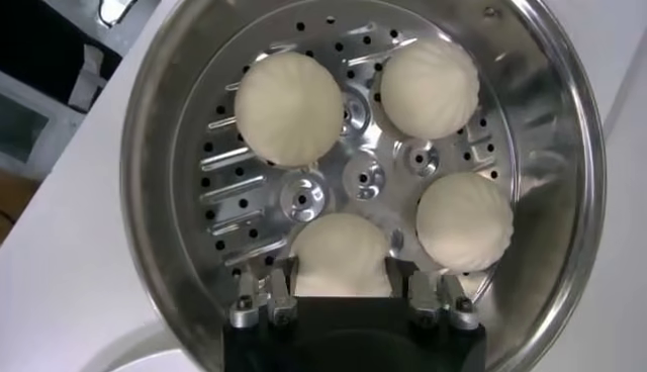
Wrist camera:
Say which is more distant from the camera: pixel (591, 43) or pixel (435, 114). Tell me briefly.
Pixel (591, 43) lies farther out.
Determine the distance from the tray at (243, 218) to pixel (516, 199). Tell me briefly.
The distance is about 0.224 m.
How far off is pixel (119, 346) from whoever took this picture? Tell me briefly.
Maybe 0.354 m.
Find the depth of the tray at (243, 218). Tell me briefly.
That's 0.242 m.
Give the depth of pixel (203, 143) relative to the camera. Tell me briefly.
I'd estimate 0.235 m.
